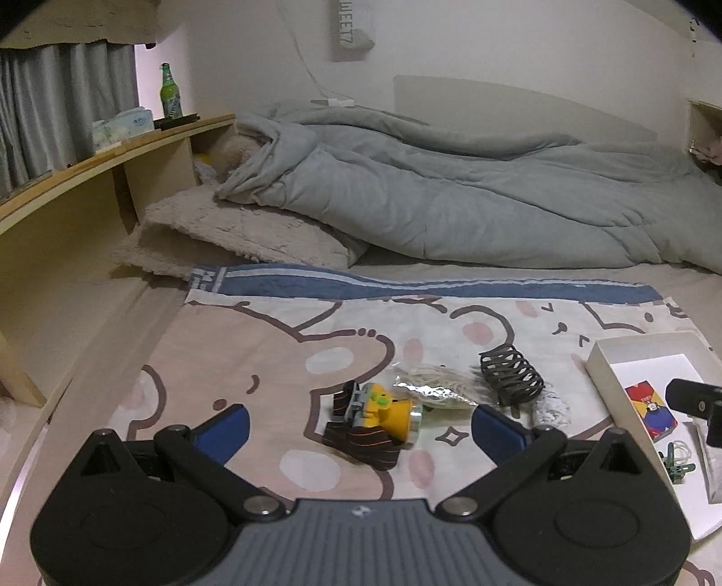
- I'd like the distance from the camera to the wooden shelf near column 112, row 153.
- 444 millimeters.
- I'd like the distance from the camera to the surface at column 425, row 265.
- 680 millimeters.
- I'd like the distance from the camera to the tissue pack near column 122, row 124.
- 563 millimeters.
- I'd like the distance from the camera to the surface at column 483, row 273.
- 651 millimeters.
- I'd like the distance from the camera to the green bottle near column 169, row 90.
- 769 millimeters.
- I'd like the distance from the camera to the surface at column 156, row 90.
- 782 millimeters.
